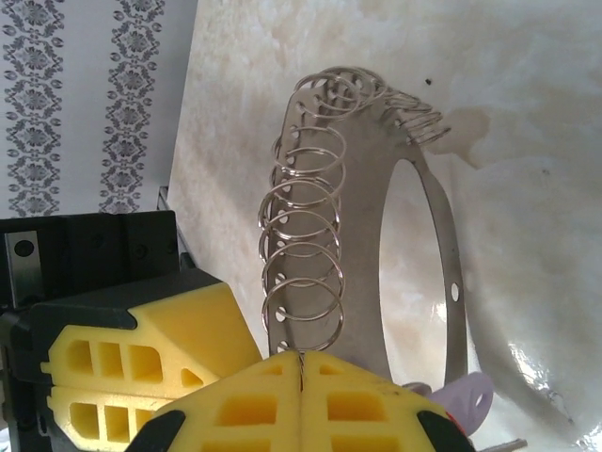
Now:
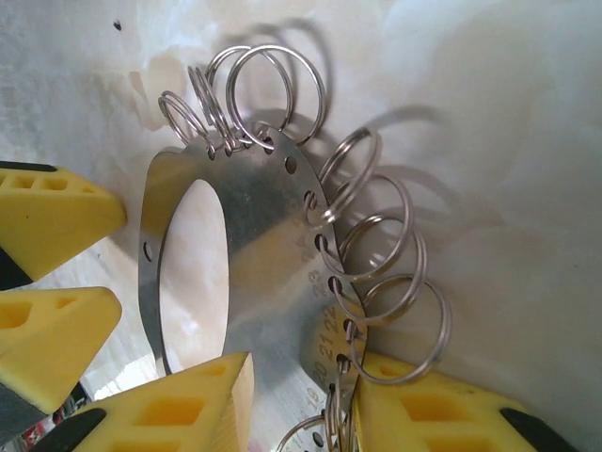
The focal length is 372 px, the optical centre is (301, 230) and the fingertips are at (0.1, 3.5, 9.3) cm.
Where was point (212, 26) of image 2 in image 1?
[531, 101]
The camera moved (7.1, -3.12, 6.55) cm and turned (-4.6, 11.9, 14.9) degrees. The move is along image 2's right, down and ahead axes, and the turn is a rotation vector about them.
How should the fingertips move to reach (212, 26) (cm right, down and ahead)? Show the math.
In image 1: (531, 101)
Lens distortion: small
With the camera's turn undone = (531, 101) rotated by (4.6, -11.9, -14.9) degrees = (401, 37)
Disparity in x = 401 - 212 = 189 px
Pixels from centre = 401 - 301 = 100 px
Depth = (focal length * move right - pixels from centre * move ahead) / disparity = (372 * 7.1 - 100 * 6.55) / 189 = (2641.2 - 655) / 189 = 1986.2 / 189 = 10.5 cm
Right of the camera = (x - centre x) * depth / focal length = (212 - 301) * 10.5 / 372 = -2.5 cm
Down from the camera = (y - centre y) * depth / focal length = (26 - 230) * 10.5 / 372 = -5.8 cm
From the fingertips = (right, down, depth) - fingertips = (-2.5, -5.8, 10.5) - (0.1, 3.5, 9.3) = (-2.6, -9.3, 1.2) cm
Between the fingers? no
